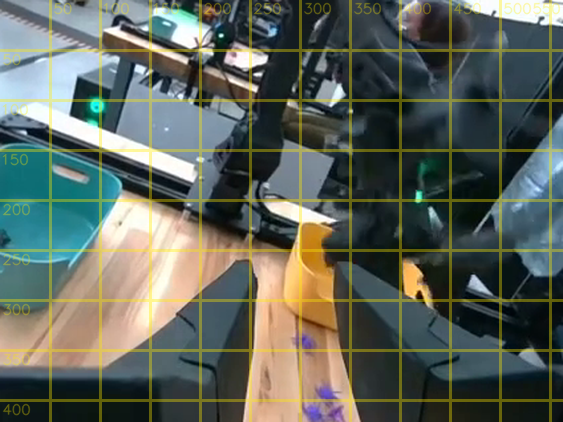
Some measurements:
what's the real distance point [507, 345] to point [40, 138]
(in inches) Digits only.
35.0
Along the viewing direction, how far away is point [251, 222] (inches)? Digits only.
28.0
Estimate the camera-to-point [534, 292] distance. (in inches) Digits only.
31.8
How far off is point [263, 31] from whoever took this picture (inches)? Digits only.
111.2
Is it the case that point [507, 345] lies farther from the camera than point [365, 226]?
yes
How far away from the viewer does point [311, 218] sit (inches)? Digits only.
34.0
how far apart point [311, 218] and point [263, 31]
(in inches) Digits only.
90.8
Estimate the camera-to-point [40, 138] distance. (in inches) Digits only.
26.7
